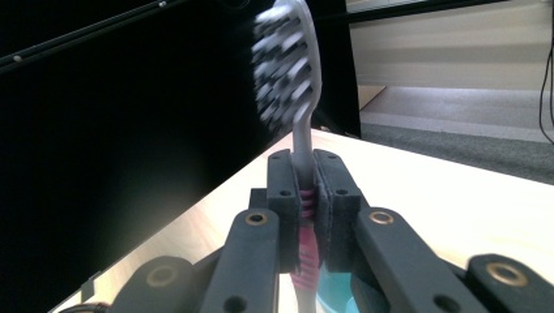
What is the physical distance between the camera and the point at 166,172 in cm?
115.0

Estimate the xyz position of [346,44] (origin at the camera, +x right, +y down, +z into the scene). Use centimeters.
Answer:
(33.2, -52.5, 132.0)

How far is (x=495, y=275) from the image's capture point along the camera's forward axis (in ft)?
0.18

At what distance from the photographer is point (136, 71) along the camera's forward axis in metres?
1.07

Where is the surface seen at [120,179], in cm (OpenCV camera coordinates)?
(-58.1, 8.3, 105.9)

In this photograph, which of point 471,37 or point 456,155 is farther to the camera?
point 456,155

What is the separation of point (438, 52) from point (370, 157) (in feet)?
3.79

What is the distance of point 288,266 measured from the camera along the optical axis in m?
0.08

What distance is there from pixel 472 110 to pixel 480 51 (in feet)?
1.67

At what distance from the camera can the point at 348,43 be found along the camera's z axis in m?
1.32

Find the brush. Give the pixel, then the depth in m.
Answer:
(288,67), 0.080 m

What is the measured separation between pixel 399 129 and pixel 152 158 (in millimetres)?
1392

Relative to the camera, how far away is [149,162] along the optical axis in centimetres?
111.3

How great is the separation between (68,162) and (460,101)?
80.44 inches

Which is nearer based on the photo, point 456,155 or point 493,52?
point 493,52

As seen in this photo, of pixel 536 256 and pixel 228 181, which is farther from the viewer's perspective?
pixel 228 181

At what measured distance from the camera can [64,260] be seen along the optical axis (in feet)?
3.17

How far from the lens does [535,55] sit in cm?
111.4
